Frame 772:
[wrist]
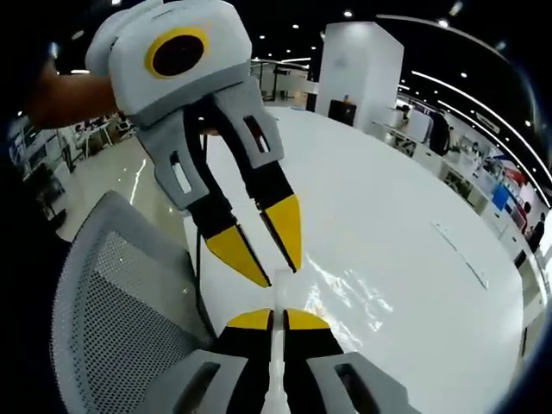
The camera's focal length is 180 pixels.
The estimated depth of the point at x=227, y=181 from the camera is 431 millimetres.
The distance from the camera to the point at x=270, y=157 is 100 millimetres.
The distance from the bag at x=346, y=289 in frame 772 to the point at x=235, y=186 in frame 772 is 322 millimetres.
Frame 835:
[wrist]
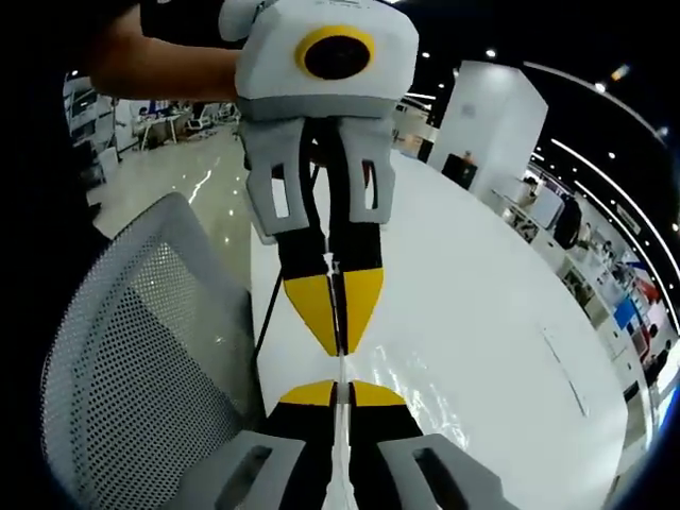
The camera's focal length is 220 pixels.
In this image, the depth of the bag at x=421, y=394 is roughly 225 millimetres.
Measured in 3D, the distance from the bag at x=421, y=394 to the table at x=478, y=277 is 339 millimetres.
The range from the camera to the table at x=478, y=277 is 446 millimetres.
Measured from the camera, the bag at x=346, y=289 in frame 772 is 247 millimetres away.
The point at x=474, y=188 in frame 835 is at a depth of 2108 millimetres.
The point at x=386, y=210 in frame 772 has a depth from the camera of 408 millimetres.
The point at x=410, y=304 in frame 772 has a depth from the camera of 222 millimetres.
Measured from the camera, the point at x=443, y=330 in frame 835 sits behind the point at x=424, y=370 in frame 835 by 56 millimetres.
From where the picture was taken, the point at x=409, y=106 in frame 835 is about 4359 millimetres away.
